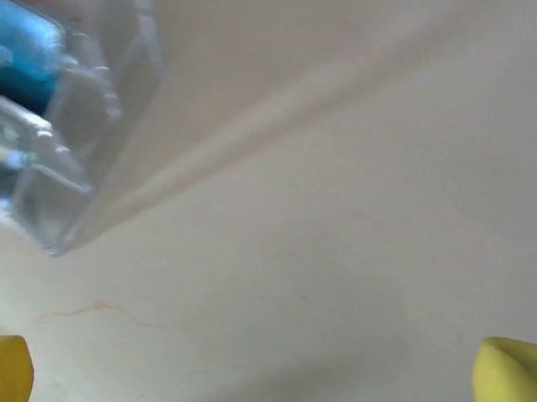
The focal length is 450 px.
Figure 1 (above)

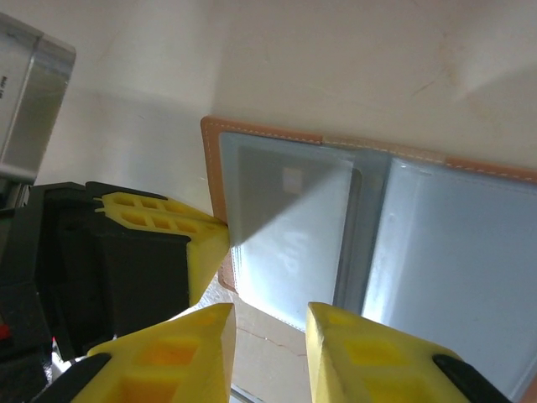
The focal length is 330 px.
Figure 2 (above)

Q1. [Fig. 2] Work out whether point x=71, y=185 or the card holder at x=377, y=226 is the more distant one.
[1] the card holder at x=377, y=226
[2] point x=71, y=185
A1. [2] point x=71, y=185

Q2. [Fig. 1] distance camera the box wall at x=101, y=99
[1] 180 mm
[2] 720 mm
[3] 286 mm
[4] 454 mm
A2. [1] 180 mm

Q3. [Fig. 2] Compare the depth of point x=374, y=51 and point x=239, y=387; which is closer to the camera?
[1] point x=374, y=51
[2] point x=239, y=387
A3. [1] point x=374, y=51

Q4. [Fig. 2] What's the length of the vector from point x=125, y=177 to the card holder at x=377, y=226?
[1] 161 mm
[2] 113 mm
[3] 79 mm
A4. [1] 161 mm

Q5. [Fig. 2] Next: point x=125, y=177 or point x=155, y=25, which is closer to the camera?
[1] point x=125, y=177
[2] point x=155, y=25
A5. [2] point x=155, y=25

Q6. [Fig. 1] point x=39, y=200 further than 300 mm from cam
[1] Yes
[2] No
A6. [2] No

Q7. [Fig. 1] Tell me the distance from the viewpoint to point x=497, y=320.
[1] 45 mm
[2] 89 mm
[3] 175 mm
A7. [3] 175 mm

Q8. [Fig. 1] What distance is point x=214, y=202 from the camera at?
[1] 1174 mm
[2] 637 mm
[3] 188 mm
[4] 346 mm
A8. [3] 188 mm

